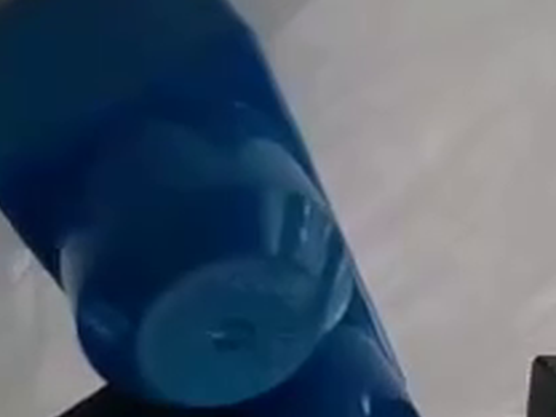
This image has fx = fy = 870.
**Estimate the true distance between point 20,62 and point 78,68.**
0.01 m

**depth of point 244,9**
0.12 m

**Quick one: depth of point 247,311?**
0.08 m

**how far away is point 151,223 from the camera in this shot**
0.08 m

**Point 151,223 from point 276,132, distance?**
0.02 m

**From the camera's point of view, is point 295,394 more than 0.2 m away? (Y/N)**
N

